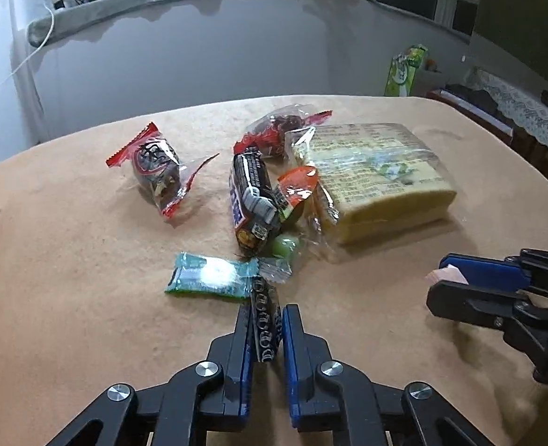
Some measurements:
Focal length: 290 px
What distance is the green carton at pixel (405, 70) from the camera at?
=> 31.1 inches
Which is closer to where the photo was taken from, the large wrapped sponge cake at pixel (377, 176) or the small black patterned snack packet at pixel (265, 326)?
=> the small black patterned snack packet
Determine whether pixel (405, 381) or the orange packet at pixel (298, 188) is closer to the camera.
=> pixel (405, 381)
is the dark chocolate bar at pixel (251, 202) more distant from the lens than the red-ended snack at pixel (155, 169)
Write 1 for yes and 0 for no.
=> 0
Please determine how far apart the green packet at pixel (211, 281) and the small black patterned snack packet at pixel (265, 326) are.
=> 1.6 inches
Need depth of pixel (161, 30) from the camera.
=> 21.4 inches
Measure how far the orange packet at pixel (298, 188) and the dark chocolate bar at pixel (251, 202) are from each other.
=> 1.2 inches
